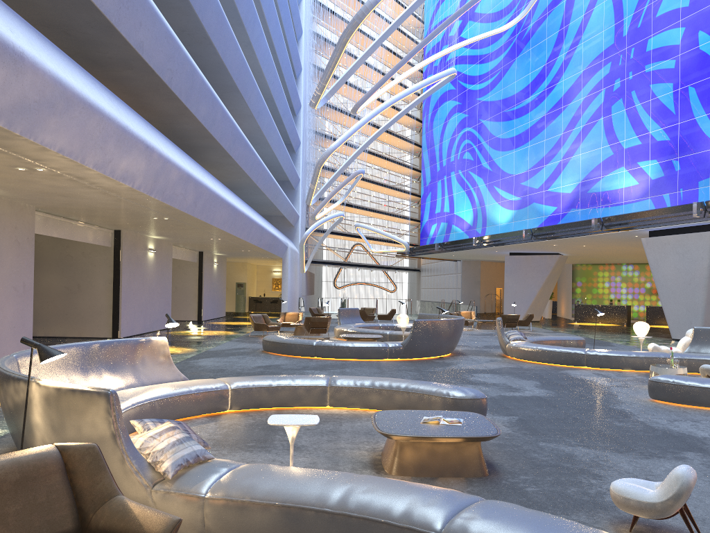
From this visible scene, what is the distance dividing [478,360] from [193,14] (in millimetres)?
12124

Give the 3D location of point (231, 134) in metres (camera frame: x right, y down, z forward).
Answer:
(-3.85, -4.76, 19.11)

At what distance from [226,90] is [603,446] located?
811 inches

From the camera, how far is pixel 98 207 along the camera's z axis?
46.1ft

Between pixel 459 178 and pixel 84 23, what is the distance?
99.1 feet

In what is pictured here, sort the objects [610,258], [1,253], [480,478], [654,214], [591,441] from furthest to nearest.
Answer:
[610,258] → [654,214] → [1,253] → [591,441] → [480,478]

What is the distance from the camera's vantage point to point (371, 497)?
12.2 ft

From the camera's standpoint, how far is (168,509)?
13.0 feet

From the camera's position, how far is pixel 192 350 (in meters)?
16.3

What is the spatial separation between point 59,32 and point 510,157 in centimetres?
2593

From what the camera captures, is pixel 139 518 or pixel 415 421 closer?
pixel 139 518

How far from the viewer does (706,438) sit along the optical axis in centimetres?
721

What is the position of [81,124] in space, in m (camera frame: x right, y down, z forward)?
(-3.83, -2.28, 8.60)

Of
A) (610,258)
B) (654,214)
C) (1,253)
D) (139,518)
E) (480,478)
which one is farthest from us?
(610,258)

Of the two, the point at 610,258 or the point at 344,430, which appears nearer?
the point at 344,430

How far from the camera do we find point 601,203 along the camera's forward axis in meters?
26.7

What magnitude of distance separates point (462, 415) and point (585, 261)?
117 feet

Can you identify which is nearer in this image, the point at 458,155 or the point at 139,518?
the point at 139,518

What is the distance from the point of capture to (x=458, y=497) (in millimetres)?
3703

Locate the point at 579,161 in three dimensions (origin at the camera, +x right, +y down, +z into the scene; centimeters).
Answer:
(1031, -577, 2815)

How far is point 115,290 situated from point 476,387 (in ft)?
43.1

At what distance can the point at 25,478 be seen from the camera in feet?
10.5

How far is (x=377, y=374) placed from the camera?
12.2 meters
